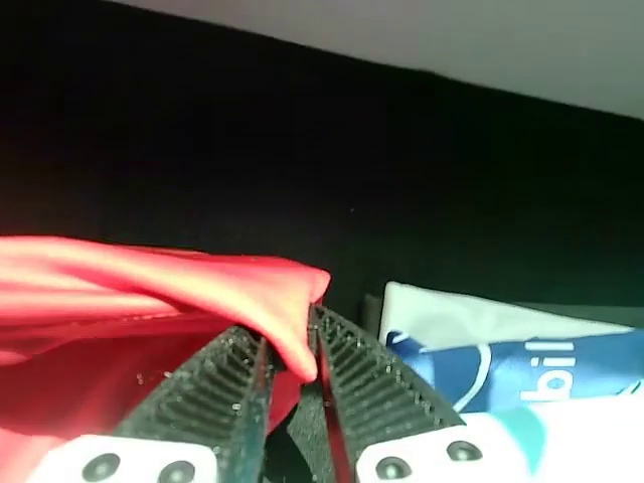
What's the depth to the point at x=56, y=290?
About 127 mm from the camera.
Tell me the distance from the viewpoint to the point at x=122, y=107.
The camera is 246 mm from the point at x=122, y=107.
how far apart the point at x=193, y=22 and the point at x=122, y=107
Around 67 mm.
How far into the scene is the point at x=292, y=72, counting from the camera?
The camera is 266 mm from the point at x=292, y=72.
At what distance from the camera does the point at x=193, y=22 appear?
The depth is 266 mm.
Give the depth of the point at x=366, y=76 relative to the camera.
Roughly 273 mm from the viewpoint.
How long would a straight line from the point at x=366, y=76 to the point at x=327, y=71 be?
Looks like 24 mm.
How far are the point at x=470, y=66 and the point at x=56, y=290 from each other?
That's roughly 250 mm.
